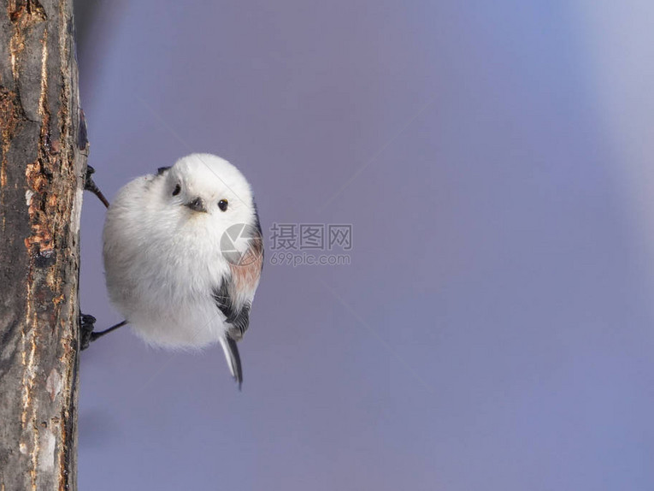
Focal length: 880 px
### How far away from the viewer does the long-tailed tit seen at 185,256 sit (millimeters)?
298 mm

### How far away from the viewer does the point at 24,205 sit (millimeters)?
237 mm

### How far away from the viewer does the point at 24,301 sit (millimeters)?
239 mm

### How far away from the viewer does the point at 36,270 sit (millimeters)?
241 mm

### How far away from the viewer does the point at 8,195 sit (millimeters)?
235 mm

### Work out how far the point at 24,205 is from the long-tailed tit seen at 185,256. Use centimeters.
7.2 cm

